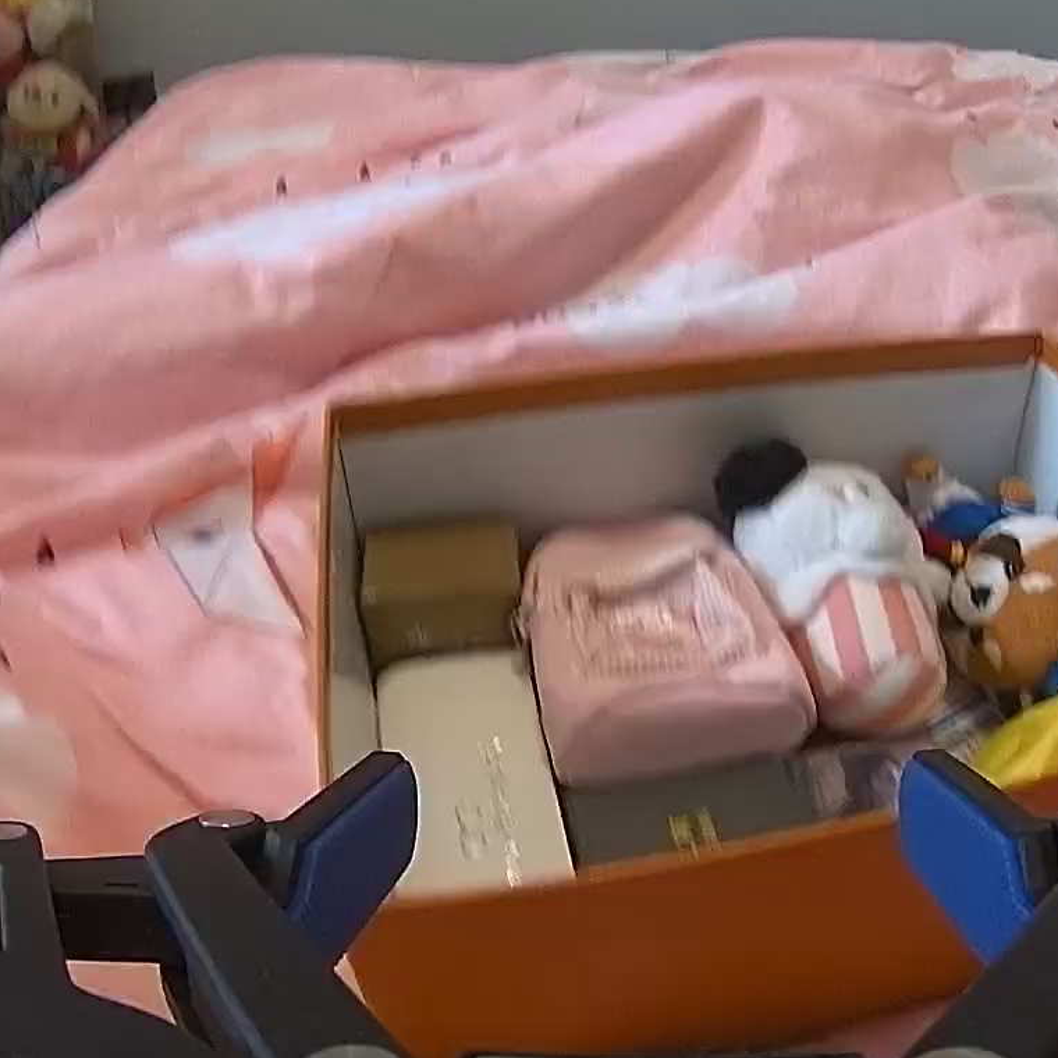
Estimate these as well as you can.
**I'd like to know the width of the pink pouch at pixel (667, 663).
(a) 2 cm (b) 3 cm (c) 9 cm (d) 5 cm**
c

**Seen from the camera, which is farther off, the orange box or the pink pouch at pixel (667, 663)?
(a) the orange box (b) the pink pouch**
b

